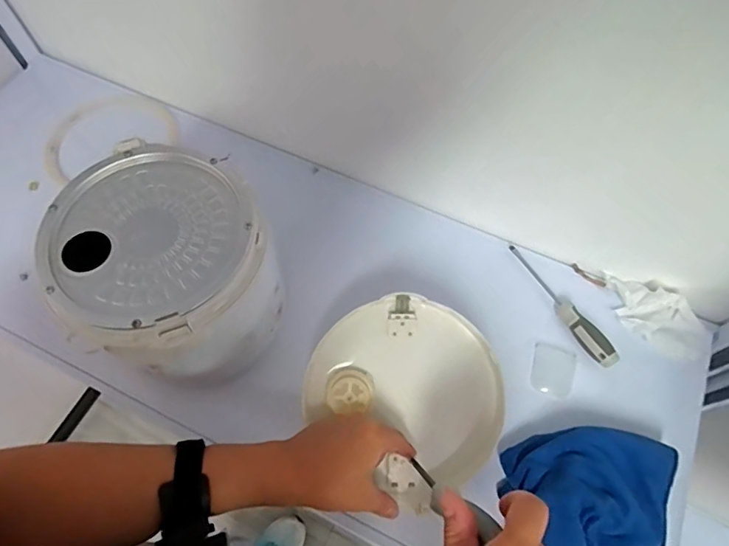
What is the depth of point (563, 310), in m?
0.60
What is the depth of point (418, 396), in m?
0.49
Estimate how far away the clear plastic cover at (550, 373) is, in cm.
58.8
